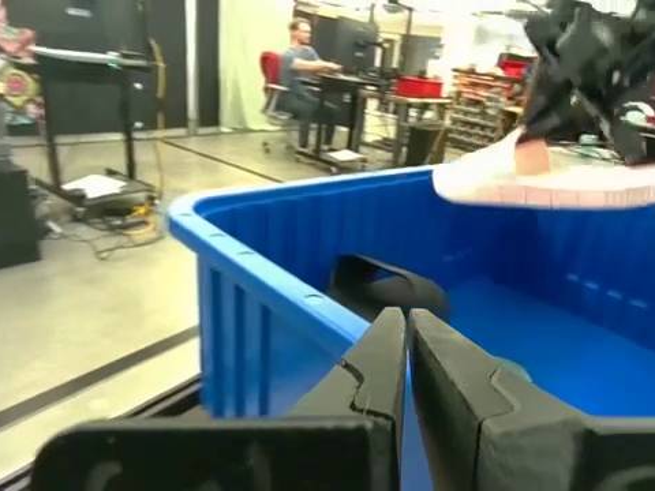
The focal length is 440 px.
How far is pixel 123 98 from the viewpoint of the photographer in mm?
3177

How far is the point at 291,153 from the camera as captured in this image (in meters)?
5.48

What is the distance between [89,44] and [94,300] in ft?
5.78

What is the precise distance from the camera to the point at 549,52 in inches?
16.81

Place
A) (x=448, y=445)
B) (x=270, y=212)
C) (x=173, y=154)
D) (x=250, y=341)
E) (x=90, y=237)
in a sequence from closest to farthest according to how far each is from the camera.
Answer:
(x=448, y=445) → (x=250, y=341) → (x=270, y=212) → (x=90, y=237) → (x=173, y=154)

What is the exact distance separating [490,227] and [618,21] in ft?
1.25

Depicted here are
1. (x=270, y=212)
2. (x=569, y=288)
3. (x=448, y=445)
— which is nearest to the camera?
(x=448, y=445)

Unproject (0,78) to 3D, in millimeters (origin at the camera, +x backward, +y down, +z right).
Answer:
(-2609, -928, -1806)

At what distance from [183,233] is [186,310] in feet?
6.45

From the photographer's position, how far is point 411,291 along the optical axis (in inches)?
16.60

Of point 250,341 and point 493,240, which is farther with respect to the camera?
point 493,240

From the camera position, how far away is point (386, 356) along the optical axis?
76mm

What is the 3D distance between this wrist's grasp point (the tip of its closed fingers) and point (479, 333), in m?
0.49

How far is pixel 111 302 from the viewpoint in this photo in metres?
2.19

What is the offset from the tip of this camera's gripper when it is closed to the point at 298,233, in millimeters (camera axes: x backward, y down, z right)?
(-338, -32, -48)

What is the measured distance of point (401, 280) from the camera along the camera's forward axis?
43.2 cm

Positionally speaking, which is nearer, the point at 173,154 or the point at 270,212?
the point at 270,212

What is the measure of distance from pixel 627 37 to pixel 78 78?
3245mm

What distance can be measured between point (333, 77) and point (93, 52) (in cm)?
238.5

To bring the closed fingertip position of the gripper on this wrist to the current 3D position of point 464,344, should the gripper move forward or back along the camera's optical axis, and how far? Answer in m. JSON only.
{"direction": "back", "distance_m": 0.028}

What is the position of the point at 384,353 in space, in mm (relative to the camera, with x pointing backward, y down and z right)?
(-77, 19, 10)

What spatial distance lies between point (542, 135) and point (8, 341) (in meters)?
2.13

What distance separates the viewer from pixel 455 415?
0.07 m

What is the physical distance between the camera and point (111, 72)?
298.1cm

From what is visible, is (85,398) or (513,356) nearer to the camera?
(513,356)

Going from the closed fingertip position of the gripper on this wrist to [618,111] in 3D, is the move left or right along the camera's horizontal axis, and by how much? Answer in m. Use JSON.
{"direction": "right", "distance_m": 0.265}

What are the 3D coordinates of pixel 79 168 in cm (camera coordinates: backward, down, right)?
(-391.4, -65.1, -208.2)
